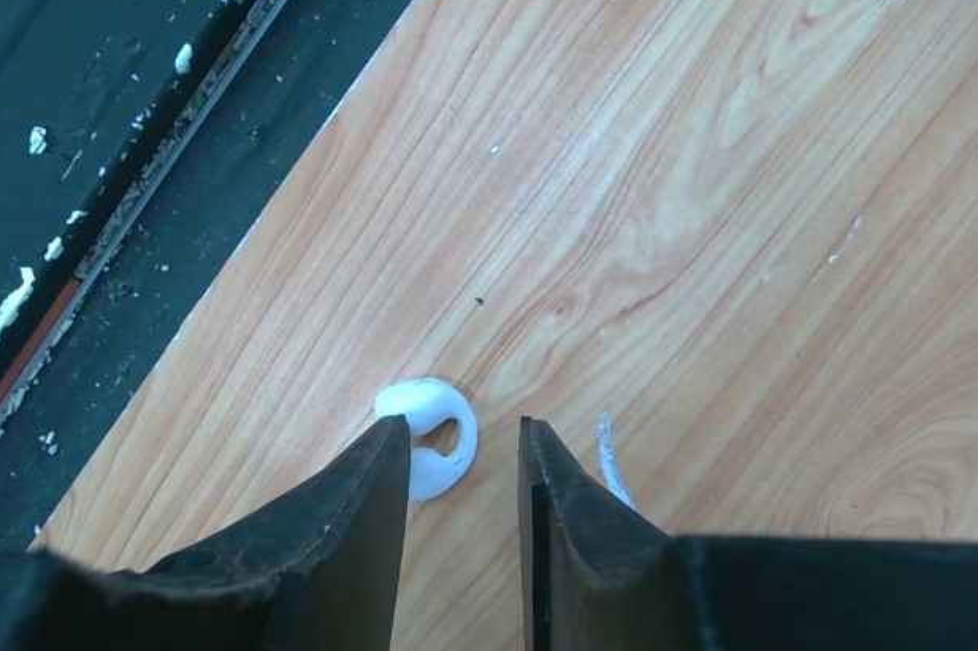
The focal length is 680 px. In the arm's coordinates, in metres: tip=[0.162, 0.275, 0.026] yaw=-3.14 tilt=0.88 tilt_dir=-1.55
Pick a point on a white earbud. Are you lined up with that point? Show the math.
White earbud: at (422, 399)
Where the gripper would land, going straight down: (460, 432)
Gap right in the image ≈ -0.009 m
Gap up in the image ≈ 0.008 m
Image right, in the arm's axes = (cos(yaw), sin(yaw)) = (cos(-3.14), sin(-3.14)) = (-1.000, -0.002)
Image up, in the arm's axes = (-sin(yaw), cos(yaw)) = (0.002, -1.000)
Move = gap right × image right + gap up × image up = -0.009 × (-1.000, -0.002) + 0.008 × (0.002, -1.000) = (0.009, -0.008) m
Target = tip + move = (0.162, 0.275) + (0.009, -0.008) = (0.171, 0.267) m
Distance to move = √(0.009² + (-0.008)²) = 0.012 m
Lined up (within 0.02 m)? 0.012 < 0.02, so yes
